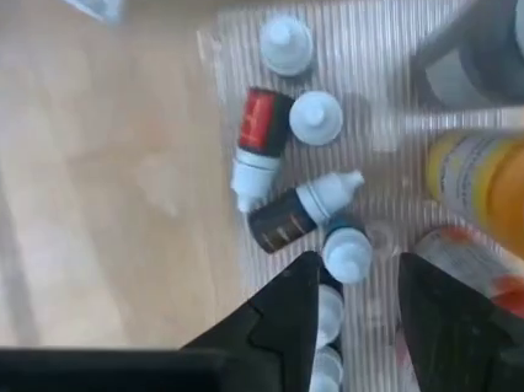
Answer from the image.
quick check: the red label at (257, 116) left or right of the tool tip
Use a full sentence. Relative to the end effector, the red label at (257, 116) falls on the left.
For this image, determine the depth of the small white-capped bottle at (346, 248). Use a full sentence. The distance between the lens and the small white-capped bottle at (346, 248) is 13.8 centimeters.
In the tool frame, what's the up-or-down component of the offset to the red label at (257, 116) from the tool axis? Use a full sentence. Relative to where the jaws point in the wrist view, the red label at (257, 116) is 3.7 centimeters up.
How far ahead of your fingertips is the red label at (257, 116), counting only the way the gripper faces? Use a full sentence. Ignoring sideways offset, the red label at (257, 116) is ahead of the fingertips along the approach axis by 5.3 centimeters.
